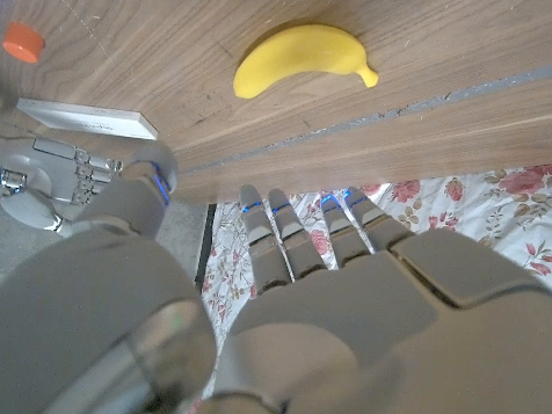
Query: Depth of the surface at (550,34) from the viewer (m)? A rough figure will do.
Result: 0.21 m
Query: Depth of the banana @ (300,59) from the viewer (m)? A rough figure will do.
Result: 0.25 m
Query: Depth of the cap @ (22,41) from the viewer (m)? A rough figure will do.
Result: 0.31 m
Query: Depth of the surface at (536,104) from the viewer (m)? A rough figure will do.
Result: 0.28 m
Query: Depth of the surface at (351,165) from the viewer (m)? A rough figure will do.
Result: 0.52 m
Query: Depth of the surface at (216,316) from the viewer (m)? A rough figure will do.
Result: 0.91 m
